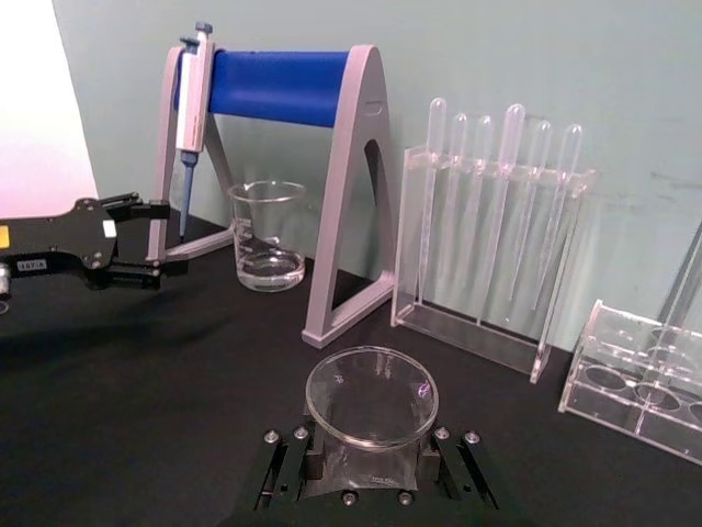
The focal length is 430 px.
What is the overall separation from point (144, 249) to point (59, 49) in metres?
0.54

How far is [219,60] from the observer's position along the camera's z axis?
471 millimetres

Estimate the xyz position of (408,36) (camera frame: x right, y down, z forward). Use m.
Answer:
(0.060, -0.228, 0.432)

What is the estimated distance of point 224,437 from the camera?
1.055 ft

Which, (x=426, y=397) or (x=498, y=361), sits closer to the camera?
(x=426, y=397)

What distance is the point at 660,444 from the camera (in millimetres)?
320

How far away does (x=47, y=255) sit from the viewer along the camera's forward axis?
322mm

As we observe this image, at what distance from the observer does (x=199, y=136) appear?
0.48 m

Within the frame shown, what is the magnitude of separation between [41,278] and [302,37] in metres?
0.44

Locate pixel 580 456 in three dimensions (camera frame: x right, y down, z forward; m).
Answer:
(0.171, 0.141, 0.315)

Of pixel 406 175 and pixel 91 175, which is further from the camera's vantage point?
pixel 91 175

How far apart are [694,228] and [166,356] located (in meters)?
0.47

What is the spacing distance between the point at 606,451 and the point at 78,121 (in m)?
1.08

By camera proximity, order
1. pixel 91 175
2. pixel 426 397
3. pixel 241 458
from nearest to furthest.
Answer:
pixel 426 397 < pixel 241 458 < pixel 91 175

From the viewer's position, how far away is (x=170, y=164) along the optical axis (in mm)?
537

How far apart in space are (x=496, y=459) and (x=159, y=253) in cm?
46.8

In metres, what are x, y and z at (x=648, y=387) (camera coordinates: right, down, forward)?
(0.253, 0.104, 0.360)

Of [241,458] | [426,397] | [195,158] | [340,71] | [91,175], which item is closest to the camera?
[426,397]

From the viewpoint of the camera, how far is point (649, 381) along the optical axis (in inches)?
14.39

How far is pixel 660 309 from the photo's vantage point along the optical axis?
37.1cm

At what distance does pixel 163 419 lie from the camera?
13.22 inches

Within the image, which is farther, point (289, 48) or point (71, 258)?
point (289, 48)

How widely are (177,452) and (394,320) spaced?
243 mm
